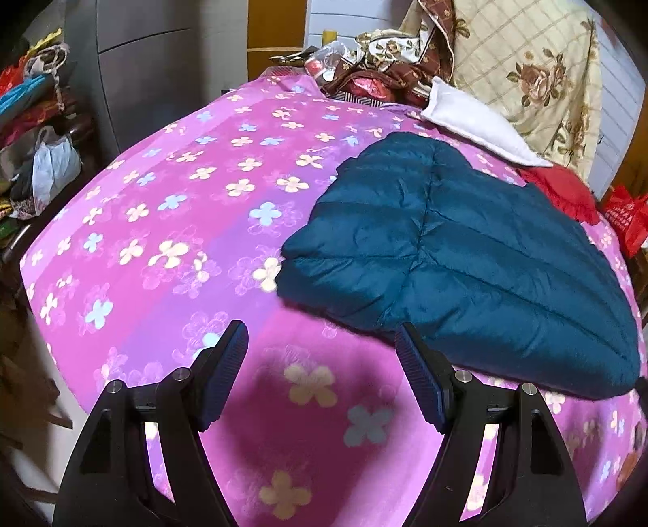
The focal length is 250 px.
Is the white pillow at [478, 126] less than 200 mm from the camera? no
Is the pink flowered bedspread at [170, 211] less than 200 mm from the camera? no
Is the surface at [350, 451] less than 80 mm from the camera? no
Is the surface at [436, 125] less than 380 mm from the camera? no
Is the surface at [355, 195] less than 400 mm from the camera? yes
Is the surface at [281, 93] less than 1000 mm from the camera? yes
